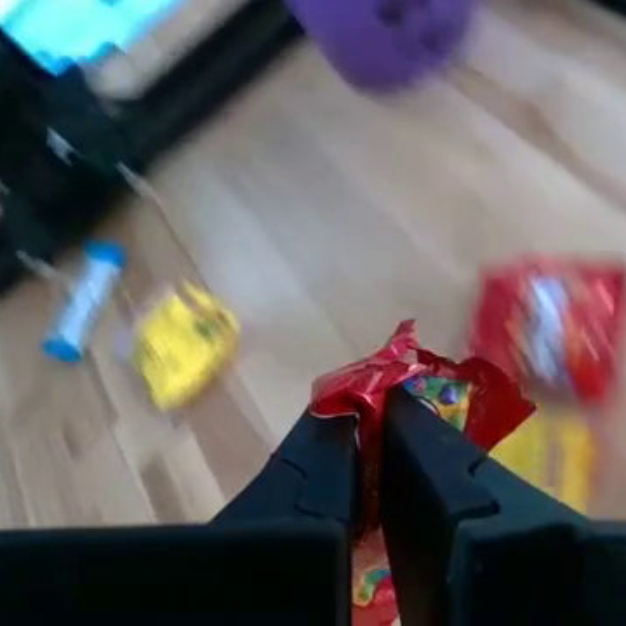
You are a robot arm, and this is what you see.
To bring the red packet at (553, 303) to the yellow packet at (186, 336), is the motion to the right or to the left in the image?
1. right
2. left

2.

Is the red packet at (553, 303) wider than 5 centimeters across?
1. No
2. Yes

2.

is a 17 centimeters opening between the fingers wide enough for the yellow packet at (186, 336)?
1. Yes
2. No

1.

